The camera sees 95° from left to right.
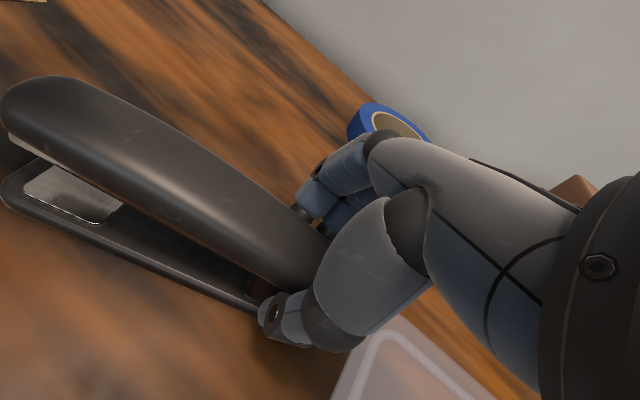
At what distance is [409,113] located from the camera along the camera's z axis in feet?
1.313

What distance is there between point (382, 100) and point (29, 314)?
40.3 cm

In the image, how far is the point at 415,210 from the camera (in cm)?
7.0

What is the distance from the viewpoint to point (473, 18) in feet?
1.060

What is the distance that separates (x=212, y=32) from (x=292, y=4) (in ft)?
0.558

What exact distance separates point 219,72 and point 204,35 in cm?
6.0

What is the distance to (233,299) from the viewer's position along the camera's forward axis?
0.140m

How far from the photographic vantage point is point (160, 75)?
0.728 feet

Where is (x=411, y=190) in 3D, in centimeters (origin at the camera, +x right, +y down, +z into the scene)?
(2.4, -0.2, 7.7)

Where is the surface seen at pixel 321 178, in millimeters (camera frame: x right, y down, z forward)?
(1, -11, 143)

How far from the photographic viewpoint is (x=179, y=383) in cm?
11.7

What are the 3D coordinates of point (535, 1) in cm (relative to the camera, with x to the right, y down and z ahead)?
(21.7, -20.0, 29.4)

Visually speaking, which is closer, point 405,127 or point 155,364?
point 155,364

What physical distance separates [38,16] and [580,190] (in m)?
0.439

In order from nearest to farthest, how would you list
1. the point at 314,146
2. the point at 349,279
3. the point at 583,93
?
the point at 349,279 → the point at 314,146 → the point at 583,93

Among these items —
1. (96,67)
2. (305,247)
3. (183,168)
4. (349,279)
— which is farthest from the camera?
(96,67)

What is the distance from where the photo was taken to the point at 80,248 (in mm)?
128

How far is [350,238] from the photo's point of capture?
0.078m

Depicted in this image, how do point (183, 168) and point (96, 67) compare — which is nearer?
point (183, 168)

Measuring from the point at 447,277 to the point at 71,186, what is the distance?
159mm

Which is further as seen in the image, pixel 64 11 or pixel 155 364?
pixel 64 11

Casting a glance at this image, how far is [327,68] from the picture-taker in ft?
1.304
